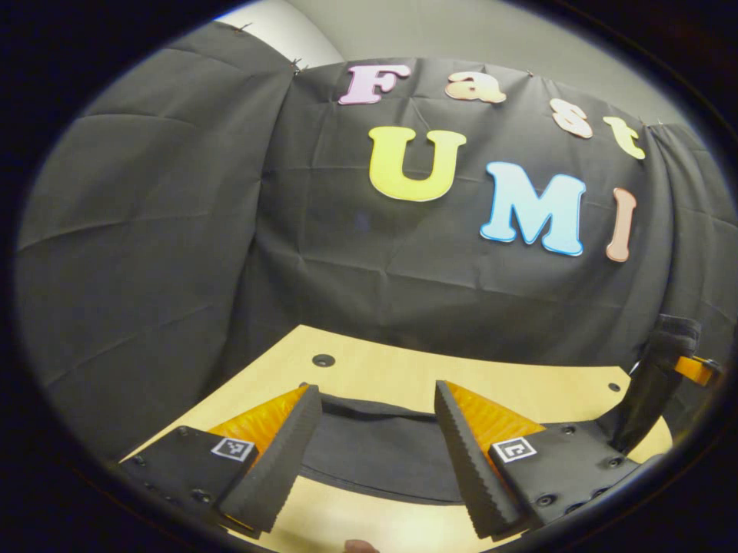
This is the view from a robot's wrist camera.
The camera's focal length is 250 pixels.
### Please tell me whether the spot at pixel (x=398, y=330) or the spot at pixel (x=292, y=263) is farther from the camera. Tell me briefly.
The spot at pixel (x=292, y=263) sits farther back.

### Please tell me whether the spot at pixel (x=262, y=414) or the spot at pixel (x=377, y=199) is farther from the camera. Tell me briefly.
The spot at pixel (x=377, y=199) sits farther back.

### Please tell me whether the spot at pixel (x=284, y=456) or the spot at pixel (x=512, y=351) is farther from the camera. Tell me briefly.
The spot at pixel (x=512, y=351) sits farther back.

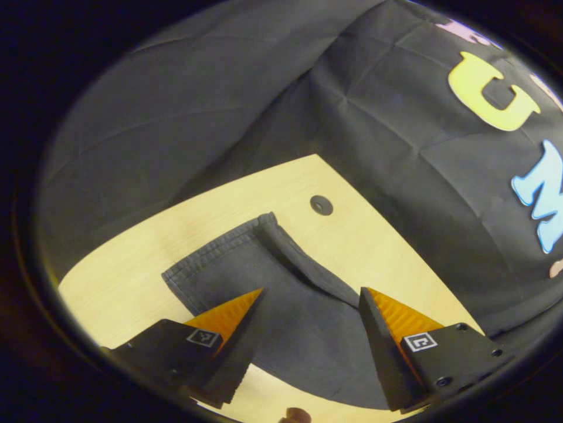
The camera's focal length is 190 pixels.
### Please tell me whether the spot at pixel (x=265, y=261) or the spot at pixel (x=220, y=164) is farther from the camera. Tell me briefly.
The spot at pixel (x=220, y=164) sits farther back.

### Please tell me whether the spot at pixel (x=296, y=239) or the spot at pixel (x=246, y=140) is farther from the camera. Tell me briefly.
The spot at pixel (x=246, y=140) sits farther back.

### Please tell me whether the spot at pixel (x=371, y=135) or the spot at pixel (x=249, y=184) is farther from the camera. Tell me briefly.
The spot at pixel (x=371, y=135) sits farther back.

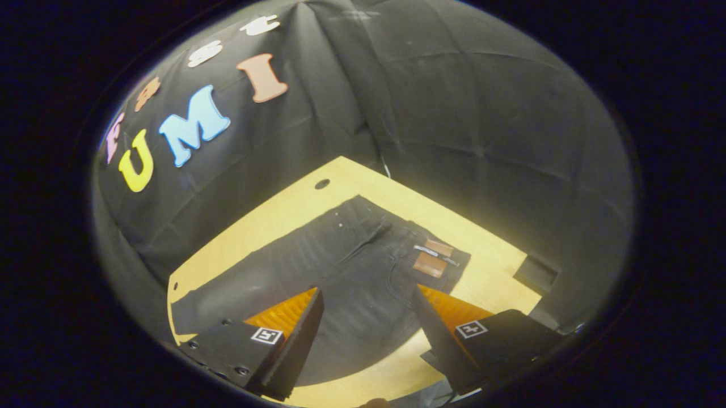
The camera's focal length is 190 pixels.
### Please tell me whether the spot at pixel (x=469, y=273) or the spot at pixel (x=446, y=229) is farther from the camera. Tell me briefly.
The spot at pixel (x=446, y=229) sits farther back.

### Please tell me whether the spot at pixel (x=455, y=289) or the spot at pixel (x=409, y=217) is farther from the camera. Tell me briefly.
The spot at pixel (x=409, y=217) sits farther back.

### Please tell me whether the spot at pixel (x=416, y=166) or the spot at pixel (x=338, y=150) is farther from the camera. Tell me briefly.
The spot at pixel (x=338, y=150) sits farther back.

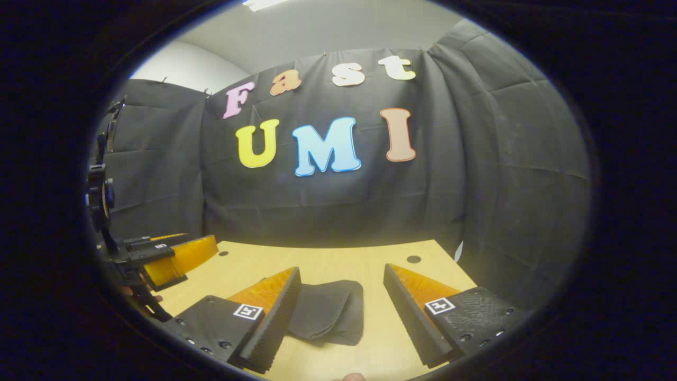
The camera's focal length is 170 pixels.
### Please tell me whether the spot at pixel (x=330, y=180) or the spot at pixel (x=228, y=220) is farther from the camera. Tell me briefly.
The spot at pixel (x=228, y=220) sits farther back.

### Please tell me whether the spot at pixel (x=415, y=149) or the spot at pixel (x=231, y=177) is farther from the camera. Tell me briefly.
The spot at pixel (x=231, y=177) sits farther back.

